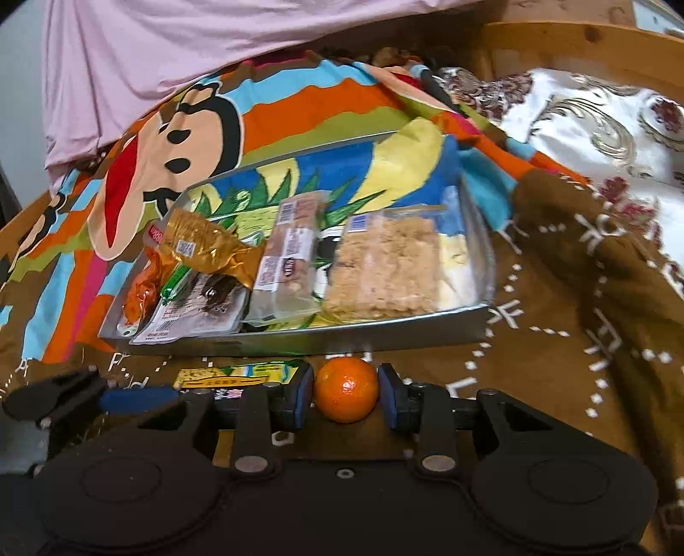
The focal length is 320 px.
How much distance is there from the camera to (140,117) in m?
0.549

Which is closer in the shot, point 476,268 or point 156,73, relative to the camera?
point 476,268

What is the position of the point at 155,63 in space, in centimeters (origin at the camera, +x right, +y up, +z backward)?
(-45.8, 55.6, -51.1)

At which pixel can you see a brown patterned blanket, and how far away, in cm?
(576, 299), 15.5 cm

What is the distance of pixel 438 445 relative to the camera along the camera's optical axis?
0.062 meters

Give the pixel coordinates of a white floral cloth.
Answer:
(599, 119)

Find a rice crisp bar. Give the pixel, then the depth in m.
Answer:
(384, 273), 0.214 m

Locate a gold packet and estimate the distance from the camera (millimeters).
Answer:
(205,248), 231 millimeters

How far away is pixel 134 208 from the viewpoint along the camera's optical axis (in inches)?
16.04

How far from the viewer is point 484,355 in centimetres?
16.7

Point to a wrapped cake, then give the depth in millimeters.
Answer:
[286, 256], 237 millimeters

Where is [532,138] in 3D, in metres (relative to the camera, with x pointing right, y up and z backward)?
(0.180, 0.151, -0.243)

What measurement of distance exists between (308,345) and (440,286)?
0.092 meters

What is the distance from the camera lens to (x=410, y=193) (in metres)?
0.294

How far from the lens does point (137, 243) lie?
1.221 feet

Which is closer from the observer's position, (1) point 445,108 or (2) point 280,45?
(1) point 445,108

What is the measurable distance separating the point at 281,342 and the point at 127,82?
0.859 metres

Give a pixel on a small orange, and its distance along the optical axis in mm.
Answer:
(346, 391), 126 mm

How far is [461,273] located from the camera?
205 mm

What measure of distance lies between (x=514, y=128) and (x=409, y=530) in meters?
0.386

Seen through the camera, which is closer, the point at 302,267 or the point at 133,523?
the point at 133,523

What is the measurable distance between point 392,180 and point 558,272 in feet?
0.660

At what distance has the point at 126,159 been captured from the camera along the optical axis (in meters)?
0.440
